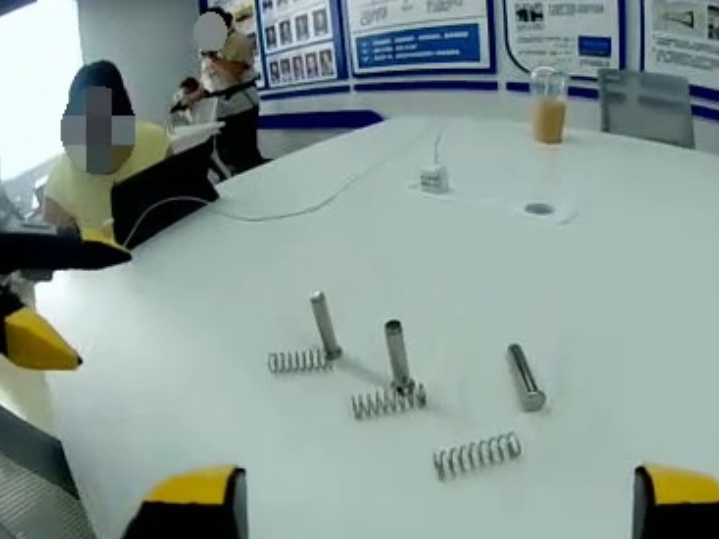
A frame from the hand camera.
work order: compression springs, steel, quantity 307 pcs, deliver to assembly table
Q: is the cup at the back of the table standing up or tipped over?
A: it's standing upright.
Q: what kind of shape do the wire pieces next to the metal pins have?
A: coiled, like a spiral
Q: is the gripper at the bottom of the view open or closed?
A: it's open, with its two fingers far apart.
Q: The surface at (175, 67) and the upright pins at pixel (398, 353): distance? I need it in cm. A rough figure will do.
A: about 497 cm
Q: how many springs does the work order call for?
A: the work order calls for 307 pcs.
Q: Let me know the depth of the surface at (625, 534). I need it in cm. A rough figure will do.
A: about 15 cm
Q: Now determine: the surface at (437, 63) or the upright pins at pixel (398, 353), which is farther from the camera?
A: the surface at (437, 63)
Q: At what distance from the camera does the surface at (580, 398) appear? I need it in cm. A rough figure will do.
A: about 24 cm
